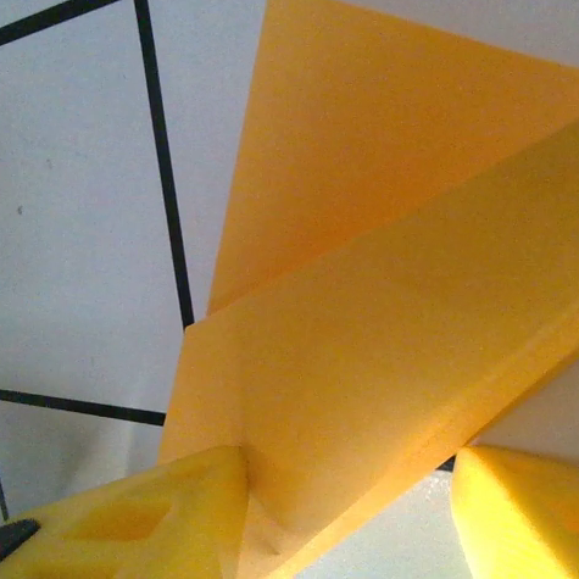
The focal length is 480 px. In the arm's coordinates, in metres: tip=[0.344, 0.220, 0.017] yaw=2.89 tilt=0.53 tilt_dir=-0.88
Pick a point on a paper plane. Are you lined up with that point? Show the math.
Paper plane: pixel (416, 300)
Spot straight below the gripper: (352, 469)
Gap right in the picture: about 0.013 m
Gap up in the picture: about 0.033 m
Picture right, in the arm's axes = (cos(yaw), sin(yaw)) = (cos(2.89), sin(2.89)) = (-0.969, 0.249)
Picture up, in the arm's axes = (-sin(yaw), cos(yaw)) = (-0.249, -0.969)
Move = gap right * picture right + gap up * picture up = 0.013 * (-0.969, 0.249) + 0.033 * (-0.249, -0.969) = (-0.021, -0.029) m
New position = tip + move = (0.344, 0.220) + (-0.021, -0.029) = (0.323, 0.191) m
Length of the move = sqrt((-0.021)^2 + (-0.029)^2) = 0.036 m
Lined up (within 0.02 m)? 0.036 >= 0.02, so no
